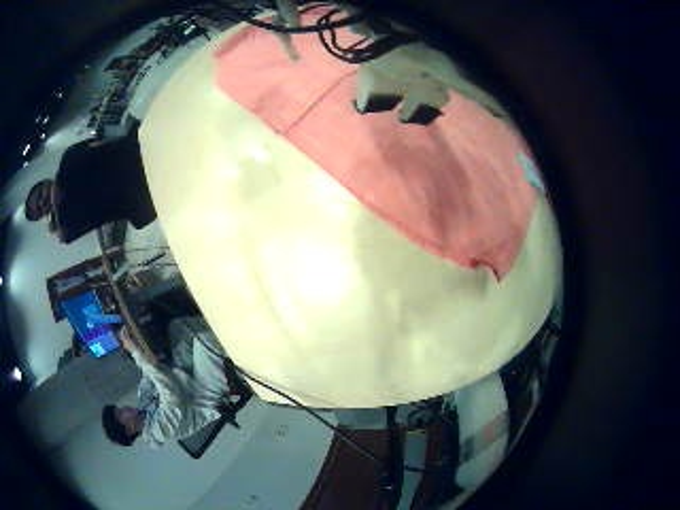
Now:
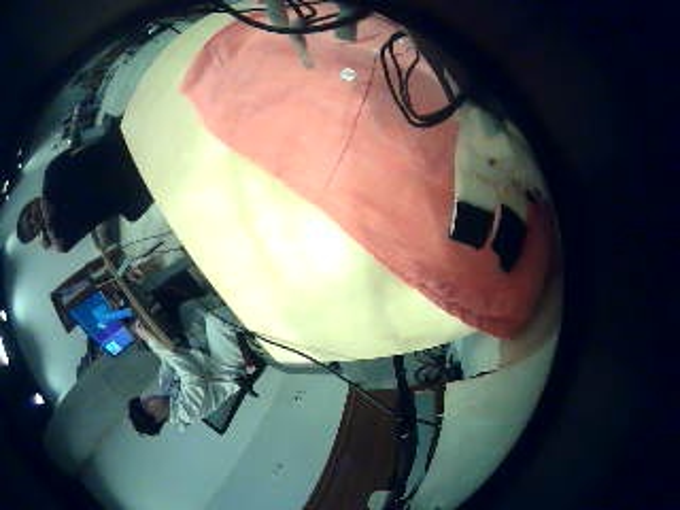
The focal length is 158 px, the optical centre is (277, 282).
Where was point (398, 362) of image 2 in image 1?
[391, 411]
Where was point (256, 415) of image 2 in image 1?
[234, 444]
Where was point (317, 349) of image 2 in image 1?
[306, 395]
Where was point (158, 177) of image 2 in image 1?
[162, 194]
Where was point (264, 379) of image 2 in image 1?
[247, 410]
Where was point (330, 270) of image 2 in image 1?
[329, 315]
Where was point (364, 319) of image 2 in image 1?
[361, 369]
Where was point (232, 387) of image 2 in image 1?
[212, 414]
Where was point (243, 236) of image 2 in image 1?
[239, 266]
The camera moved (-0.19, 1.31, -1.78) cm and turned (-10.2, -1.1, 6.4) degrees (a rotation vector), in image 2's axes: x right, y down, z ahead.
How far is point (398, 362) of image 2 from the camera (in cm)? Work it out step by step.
In image 1: (391, 411)
Lens distortion: too large to triangulate
Estimated depth: about 21.9 cm
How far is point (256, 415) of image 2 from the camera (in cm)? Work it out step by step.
In image 1: (234, 444)
Lens distortion: too large to triangulate
Estimated depth: about 142.0 cm
